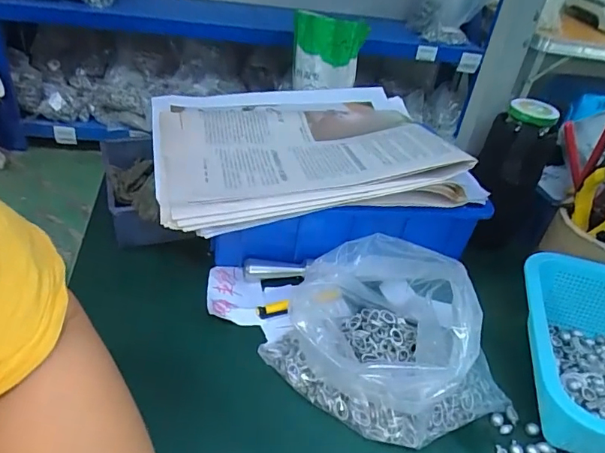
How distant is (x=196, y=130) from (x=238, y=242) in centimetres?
14.1

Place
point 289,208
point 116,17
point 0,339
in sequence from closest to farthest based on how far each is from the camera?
point 0,339 → point 289,208 → point 116,17

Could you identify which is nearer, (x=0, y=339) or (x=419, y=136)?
(x=0, y=339)

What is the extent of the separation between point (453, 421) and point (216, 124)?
15.05 inches

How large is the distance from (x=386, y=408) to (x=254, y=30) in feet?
6.28

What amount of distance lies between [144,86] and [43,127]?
1.592 feet

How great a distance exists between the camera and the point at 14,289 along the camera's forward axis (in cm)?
23.7

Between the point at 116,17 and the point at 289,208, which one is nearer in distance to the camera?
the point at 289,208

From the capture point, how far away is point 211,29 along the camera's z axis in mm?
2049

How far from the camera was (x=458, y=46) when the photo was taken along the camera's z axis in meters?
1.60

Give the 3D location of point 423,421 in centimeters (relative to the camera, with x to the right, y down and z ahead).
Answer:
(9.1, 14.7, 36.2)

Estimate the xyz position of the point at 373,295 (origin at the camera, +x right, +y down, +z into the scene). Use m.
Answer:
(0.065, 0.063, 0.438)

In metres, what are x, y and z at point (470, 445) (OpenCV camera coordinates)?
(0.128, 0.167, 0.367)

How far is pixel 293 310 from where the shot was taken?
0.45 meters

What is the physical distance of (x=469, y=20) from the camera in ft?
4.95

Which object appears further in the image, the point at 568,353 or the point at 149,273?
the point at 149,273

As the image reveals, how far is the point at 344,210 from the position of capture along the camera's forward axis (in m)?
0.45

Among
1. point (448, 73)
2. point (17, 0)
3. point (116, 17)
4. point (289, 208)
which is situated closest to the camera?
point (289, 208)

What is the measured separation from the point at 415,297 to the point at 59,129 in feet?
7.14

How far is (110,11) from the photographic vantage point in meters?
2.44

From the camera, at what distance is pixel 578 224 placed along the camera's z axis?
1.516 feet

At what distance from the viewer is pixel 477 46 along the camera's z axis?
5.245 feet

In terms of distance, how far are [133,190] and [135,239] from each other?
0.170 ft
